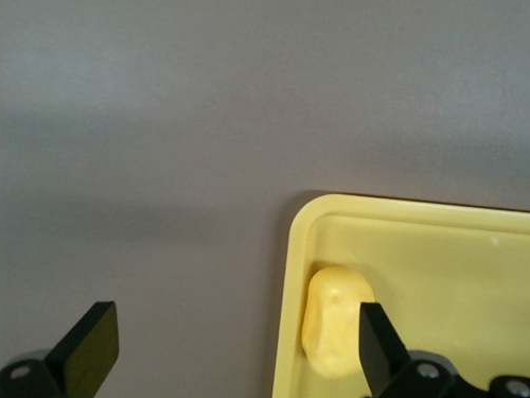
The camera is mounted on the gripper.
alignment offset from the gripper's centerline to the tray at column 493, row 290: right by 7.9 inches / down by 2.0 inches
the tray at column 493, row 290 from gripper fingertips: 10.6 inches
